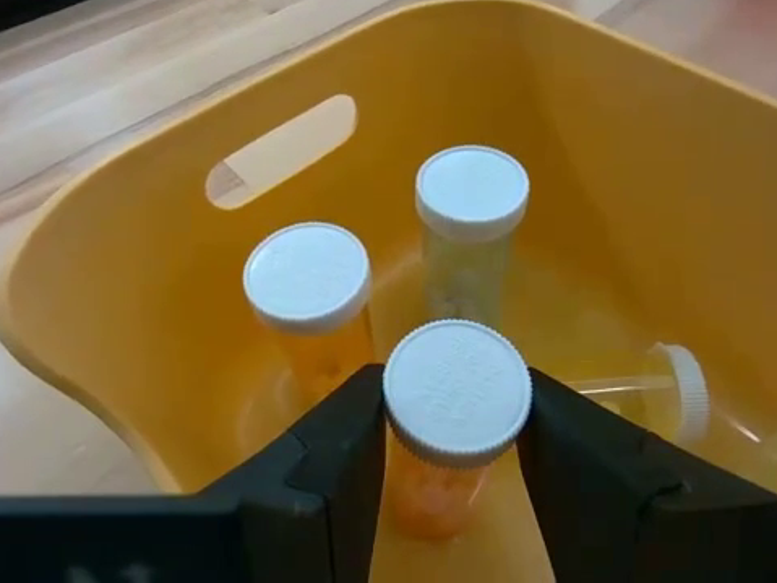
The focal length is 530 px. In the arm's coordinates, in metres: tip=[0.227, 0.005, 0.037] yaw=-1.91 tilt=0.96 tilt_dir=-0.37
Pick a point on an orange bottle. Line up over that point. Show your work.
Orange bottle: at (446, 423)
Where the gripper would land: (452, 387)
Error right in the picture ≈ -0.004 m
Error up in the picture ≈ -0.015 m
Picture right, in the arm's axes = (cos(yaw), sin(yaw)) = (cos(-1.91), sin(-1.91)) = (-0.333, -0.943)
Picture up, in the arm's axes = (-sin(yaw), cos(yaw)) = (0.943, -0.333)
Move = error right · picture right + error up · picture up = -0.004 · (-0.333, -0.943) + (-0.015) · (0.943, -0.333) = (-0.013, 0.009) m
New position = tip + move = (0.227, 0.005) + (-0.013, 0.009) = (0.214, 0.014) m
Distance to move = √((-0.013)² + 0.009²) = 0.016 m
Lined up before moving (within 0.02 m)? 0.016 < 0.02, so yes
